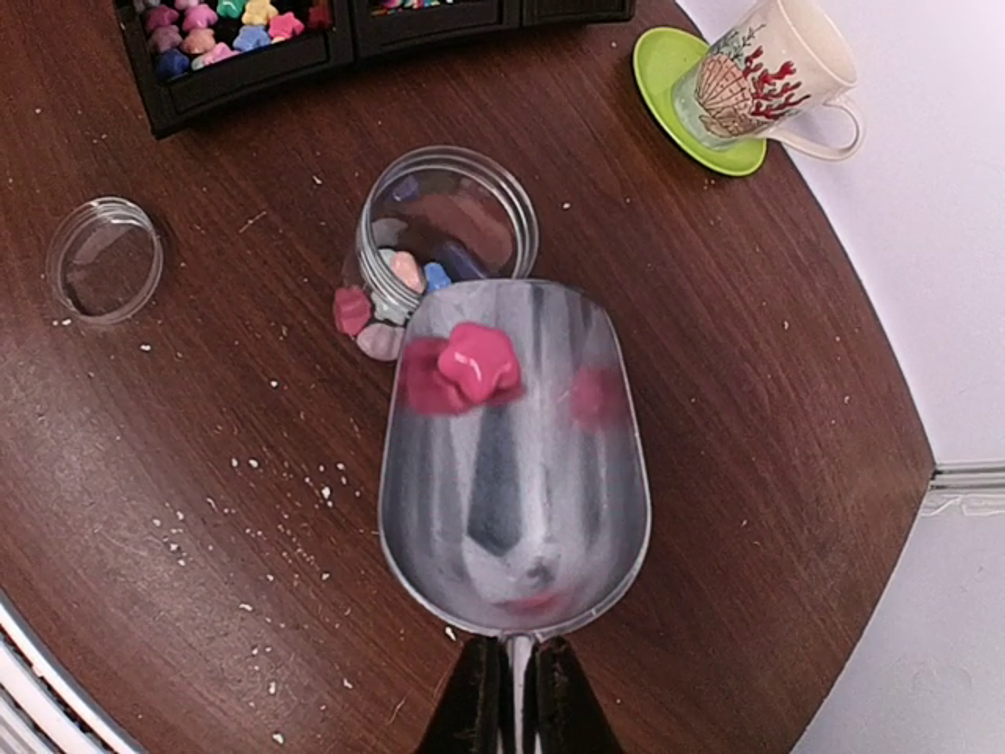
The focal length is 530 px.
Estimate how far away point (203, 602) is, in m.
0.223
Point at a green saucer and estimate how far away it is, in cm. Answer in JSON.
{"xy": [665, 55], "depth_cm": 39.6}
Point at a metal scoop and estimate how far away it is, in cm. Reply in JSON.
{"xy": [514, 501], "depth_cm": 11.9}
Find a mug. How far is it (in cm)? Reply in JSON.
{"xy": [782, 63], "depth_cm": 28.9}
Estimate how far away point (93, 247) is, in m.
0.220
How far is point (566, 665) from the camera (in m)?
0.078
